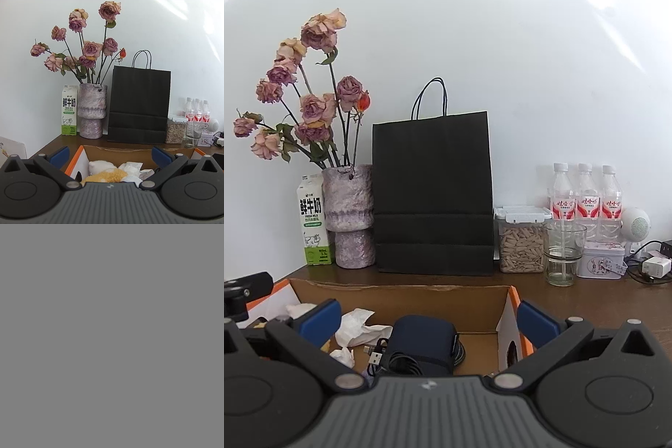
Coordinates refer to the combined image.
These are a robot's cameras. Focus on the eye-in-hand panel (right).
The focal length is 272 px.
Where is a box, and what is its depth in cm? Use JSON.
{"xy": [393, 296], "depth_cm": 33.9}
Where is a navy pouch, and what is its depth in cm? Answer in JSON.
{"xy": [424, 338], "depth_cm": 25.5}
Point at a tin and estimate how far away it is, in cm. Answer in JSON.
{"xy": [601, 260], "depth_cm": 45.4}
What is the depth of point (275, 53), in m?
0.642
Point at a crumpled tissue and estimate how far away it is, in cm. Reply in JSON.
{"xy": [356, 324], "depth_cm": 31.6}
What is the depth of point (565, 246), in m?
0.468
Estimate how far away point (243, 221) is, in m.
0.827
